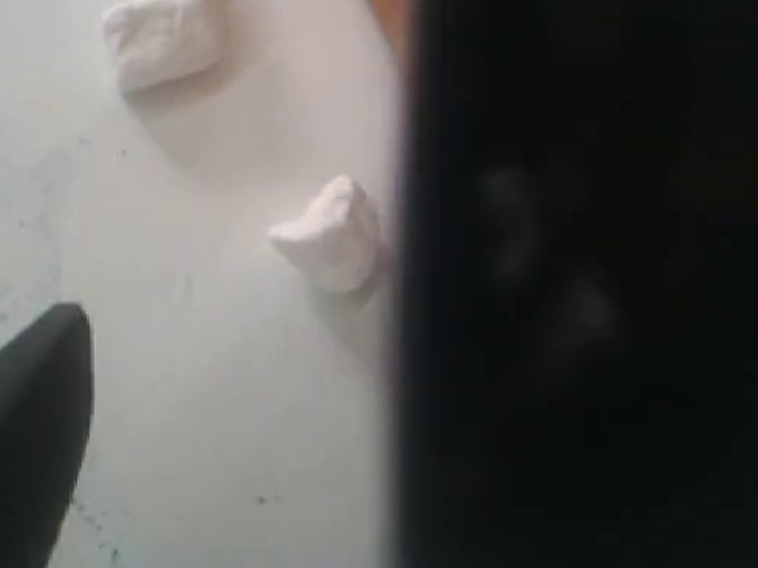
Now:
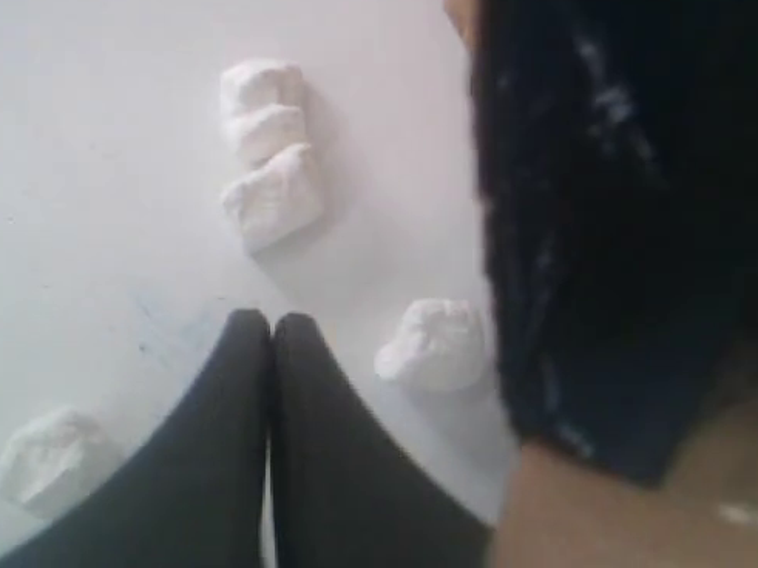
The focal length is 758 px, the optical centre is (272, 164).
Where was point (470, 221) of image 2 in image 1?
[380, 101]
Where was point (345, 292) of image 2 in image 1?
[229, 155]
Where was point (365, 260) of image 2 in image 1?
[258, 123]
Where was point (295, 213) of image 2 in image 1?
[186, 57]
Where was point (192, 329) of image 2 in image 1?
[40, 168]
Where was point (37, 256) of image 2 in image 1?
out of view
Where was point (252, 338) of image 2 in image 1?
on the gripper
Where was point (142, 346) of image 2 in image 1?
out of view
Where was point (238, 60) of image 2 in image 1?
out of view
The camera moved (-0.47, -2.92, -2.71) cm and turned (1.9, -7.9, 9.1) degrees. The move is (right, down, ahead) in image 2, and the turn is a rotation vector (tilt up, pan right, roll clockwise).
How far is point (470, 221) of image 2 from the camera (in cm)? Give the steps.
Match in image 1: (380, 101)
Lens distortion: small
Corrected for the turn = (380, 101) rotated by (-1.9, 7.9, -9.1) degrees = (479, 100)
Disparity in y = 100 − 221 = -121 px
Pixels from centre = 100 − 164 = -64 px
Depth = (focal length × move down − pixels from centre × move ahead) / disparity = (758 × (-2.92) − (-64) × (-2.71)) / (-121) = (-2213.36 − 173.44) / (-121) = -2386.8 / (-121) = 19.7 cm
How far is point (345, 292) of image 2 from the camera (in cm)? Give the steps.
Match in image 1: (229, 155)
Lens distortion: small
Corrected for the turn = (229, 155) rotated by (-1.9, 7.9, -9.1) degrees = (334, 179)
Disparity in y = 179 − 292 = -113 px
Pixels from centre = 179 − 164 = 15 px
Depth = (focal length × move down − pixels from centre × move ahead) / disparity = (758 × (-2.92) − 15 × (-2.71)) / (-113) = (-2213.36 − (-40.65)) / (-113) = -2172.71 / (-113) = 19.2 cm
